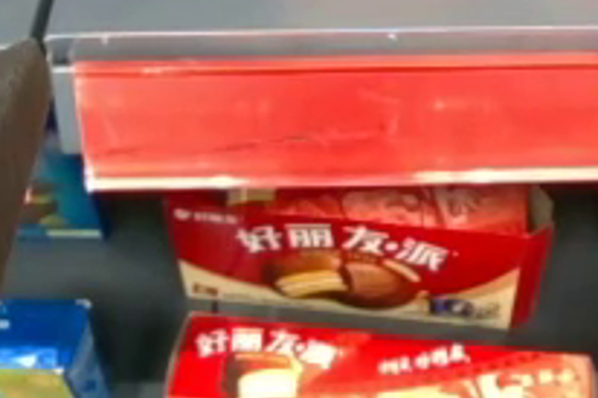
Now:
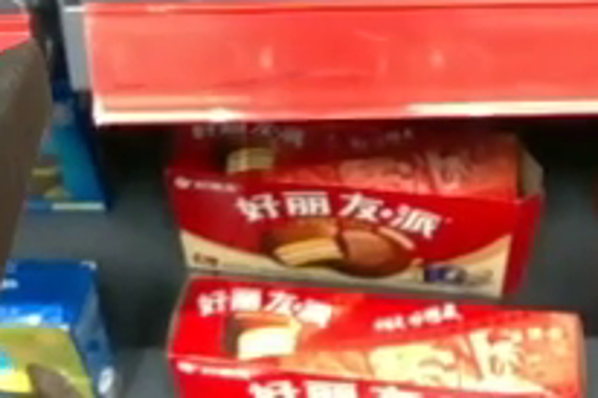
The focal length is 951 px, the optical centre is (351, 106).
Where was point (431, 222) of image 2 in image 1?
[437, 255]
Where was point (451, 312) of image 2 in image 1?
[459, 353]
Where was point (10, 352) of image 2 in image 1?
[3, 394]
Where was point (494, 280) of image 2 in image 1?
[502, 313]
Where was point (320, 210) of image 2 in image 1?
[323, 242]
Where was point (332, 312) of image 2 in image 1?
[335, 353]
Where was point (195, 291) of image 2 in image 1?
[195, 331]
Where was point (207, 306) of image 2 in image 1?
[206, 346]
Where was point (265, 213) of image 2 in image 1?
[267, 244]
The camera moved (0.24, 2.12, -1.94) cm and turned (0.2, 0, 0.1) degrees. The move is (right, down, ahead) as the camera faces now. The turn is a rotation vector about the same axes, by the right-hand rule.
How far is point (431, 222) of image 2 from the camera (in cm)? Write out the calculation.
In image 1: (437, 255)
Lens distortion: small
Corrected for the turn = (437, 255) rotated by (-0.2, 0, -0.1) degrees = (437, 258)
Disparity in y = 258 - 222 = 36 px
Pixels from centre = 258 - 106 = 152 px
Depth = (focal length * move down - pixels from centre * move ahead) / disparity = (951 * 2.12 - 152 * (-1.94)) / 36 = (2016.12 - (-294.88)) / 36 = 2311 / 36 = 64.2 cm
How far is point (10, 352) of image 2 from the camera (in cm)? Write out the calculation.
In image 1: (3, 394)
Lens distortion: small
Corrected for the turn = (3, 394) rotated by (-0.2, 0, -0.1) degrees = (3, 398)
Disparity in y = 398 - 352 = 46 px
Pixels from centre = 398 - 106 = 292 px
Depth = (focal length * move down - pixels from centre * move ahead) / disparity = (951 * 2.12 - 292 * (-1.94)) / 46 = (2016.12 - (-566.48)) / 46 = 2582.6 / 46 = 56.1 cm
